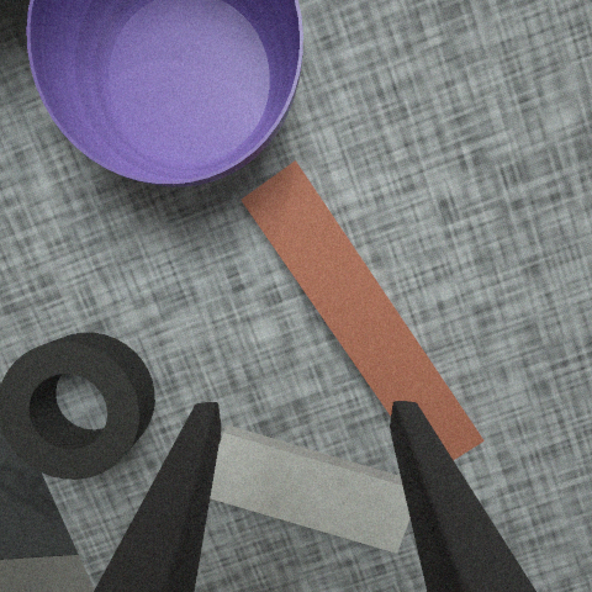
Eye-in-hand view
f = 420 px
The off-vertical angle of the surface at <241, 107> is 90°.
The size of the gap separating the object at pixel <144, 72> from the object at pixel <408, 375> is 0.5 in.
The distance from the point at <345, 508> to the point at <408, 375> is 2.6 in.
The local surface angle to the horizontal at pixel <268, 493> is 0°.
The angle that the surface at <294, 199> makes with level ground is 0°.
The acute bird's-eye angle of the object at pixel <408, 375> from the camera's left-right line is 55°.
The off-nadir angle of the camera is 6°.
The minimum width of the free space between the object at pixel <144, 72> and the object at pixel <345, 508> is 4.1 in.
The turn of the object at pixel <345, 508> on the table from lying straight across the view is 17°.
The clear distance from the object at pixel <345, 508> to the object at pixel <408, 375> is 0.3 in.
